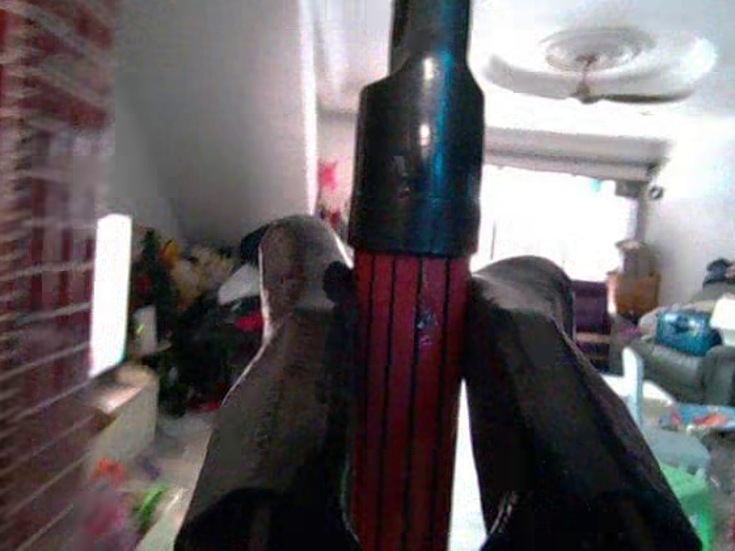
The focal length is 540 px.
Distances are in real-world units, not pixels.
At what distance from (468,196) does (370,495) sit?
52 millimetres

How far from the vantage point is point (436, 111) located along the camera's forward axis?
0.277ft

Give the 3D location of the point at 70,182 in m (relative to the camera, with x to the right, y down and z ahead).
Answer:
(-0.297, -0.093, 0.529)

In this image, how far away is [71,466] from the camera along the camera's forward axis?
0.608m

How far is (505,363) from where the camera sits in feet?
0.243

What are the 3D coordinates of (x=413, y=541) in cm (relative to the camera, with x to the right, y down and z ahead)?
(0.8, 4.7, 9.5)

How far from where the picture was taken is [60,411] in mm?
571

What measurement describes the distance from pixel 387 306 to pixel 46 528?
2.114 feet

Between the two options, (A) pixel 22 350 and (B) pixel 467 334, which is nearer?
(B) pixel 467 334

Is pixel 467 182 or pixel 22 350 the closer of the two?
pixel 467 182

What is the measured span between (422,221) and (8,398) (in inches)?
21.09

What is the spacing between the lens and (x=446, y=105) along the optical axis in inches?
3.32

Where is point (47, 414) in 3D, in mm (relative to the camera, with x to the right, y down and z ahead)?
(-325, 141, 547)

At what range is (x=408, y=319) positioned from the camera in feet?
0.291

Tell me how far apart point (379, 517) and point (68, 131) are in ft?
1.799

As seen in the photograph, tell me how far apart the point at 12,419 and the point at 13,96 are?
0.291 m

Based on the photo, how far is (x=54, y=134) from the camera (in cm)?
49.7

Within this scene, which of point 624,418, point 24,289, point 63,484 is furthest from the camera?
point 63,484

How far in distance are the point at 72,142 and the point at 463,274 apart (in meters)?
0.550

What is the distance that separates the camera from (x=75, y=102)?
1.707 feet

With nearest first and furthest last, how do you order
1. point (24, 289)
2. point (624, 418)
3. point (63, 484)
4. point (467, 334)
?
1. point (624, 418)
2. point (467, 334)
3. point (24, 289)
4. point (63, 484)

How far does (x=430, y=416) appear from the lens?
0.301ft

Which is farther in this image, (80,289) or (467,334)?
(80,289)
